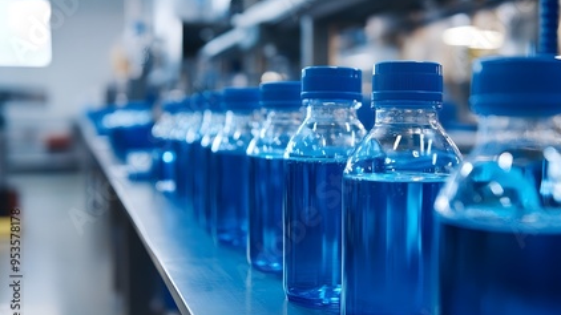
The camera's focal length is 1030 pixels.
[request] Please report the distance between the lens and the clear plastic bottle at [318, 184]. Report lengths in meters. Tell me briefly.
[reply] That's 0.675 metres.
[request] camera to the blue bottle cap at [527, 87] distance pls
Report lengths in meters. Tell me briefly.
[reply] That's 0.475 metres.
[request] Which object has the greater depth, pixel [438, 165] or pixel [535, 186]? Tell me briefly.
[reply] It's pixel [438, 165].
